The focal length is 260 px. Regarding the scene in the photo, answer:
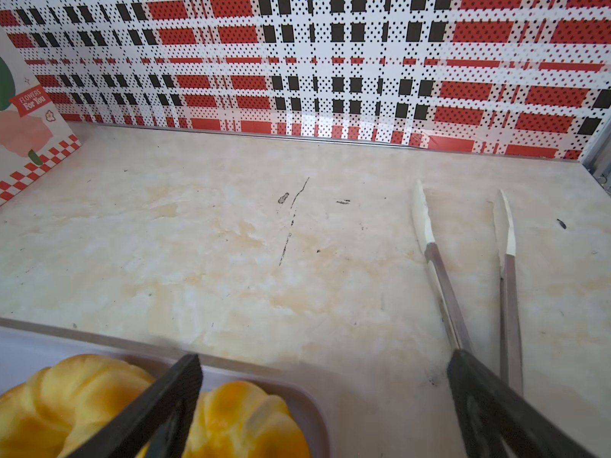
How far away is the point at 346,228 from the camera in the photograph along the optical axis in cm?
27.7

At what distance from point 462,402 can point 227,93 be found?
1.805 ft

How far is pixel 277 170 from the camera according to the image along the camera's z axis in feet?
1.218

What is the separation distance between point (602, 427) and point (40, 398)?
31.4cm

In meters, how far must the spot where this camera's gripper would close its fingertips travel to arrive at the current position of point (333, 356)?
0.100

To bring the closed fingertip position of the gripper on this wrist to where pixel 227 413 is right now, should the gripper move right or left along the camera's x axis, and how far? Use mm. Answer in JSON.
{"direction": "left", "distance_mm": 42}

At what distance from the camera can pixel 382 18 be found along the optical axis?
1.138 ft

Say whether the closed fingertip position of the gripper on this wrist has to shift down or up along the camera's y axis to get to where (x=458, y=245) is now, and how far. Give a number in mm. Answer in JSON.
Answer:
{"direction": "up", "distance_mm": 34}

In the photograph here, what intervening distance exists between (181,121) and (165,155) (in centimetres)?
17.3

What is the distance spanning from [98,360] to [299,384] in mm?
120

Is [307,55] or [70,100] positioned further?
[70,100]

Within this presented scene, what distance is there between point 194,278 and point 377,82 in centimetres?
37.4

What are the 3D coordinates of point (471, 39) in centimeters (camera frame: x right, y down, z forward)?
(22.4, -23.8, 32.6)

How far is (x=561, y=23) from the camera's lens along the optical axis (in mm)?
286

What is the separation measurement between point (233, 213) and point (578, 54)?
46.5 cm

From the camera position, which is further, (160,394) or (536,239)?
(536,239)

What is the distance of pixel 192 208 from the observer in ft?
1.070

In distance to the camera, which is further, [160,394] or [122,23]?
[122,23]

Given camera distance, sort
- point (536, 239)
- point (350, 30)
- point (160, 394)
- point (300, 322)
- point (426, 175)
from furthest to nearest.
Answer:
point (350, 30) > point (426, 175) > point (536, 239) > point (300, 322) > point (160, 394)

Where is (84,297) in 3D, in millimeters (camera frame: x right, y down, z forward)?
(-198, 58, 246)

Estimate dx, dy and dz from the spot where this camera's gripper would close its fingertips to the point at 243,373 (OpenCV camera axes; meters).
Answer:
(-0.045, 0.039, 0.076)

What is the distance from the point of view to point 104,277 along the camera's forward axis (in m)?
0.260

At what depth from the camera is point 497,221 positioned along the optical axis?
0.838 feet

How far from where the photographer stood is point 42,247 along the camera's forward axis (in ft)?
0.988

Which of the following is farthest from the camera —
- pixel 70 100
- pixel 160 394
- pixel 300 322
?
pixel 70 100

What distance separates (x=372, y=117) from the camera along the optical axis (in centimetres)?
43.4

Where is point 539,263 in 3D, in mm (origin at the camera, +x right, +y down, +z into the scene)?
(215, 29, 222)
